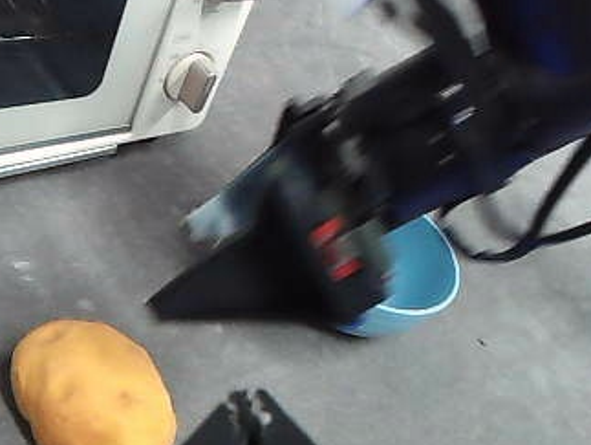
Check which of the spot at pixel [282, 147] and the spot at pixel [235, 74] is farther from the camera. Answer: spot at pixel [235, 74]
Which is farther away in this picture, the spot at pixel [407, 154] or the spot at pixel [193, 178]? Answer: spot at pixel [193, 178]
Which of the spot at pixel [260, 94] or the spot at pixel [238, 436] is the shorter distance from the camera? Answer: spot at pixel [238, 436]
Kindly provide the distance between the spot at pixel [235, 74] and the spot at pixel [238, 436]. Give it in inches. Number only. Answer: 25.3
For this image, determine the depth of the spot at pixel [346, 396]. Give it in inches. Number only. Answer: 20.1
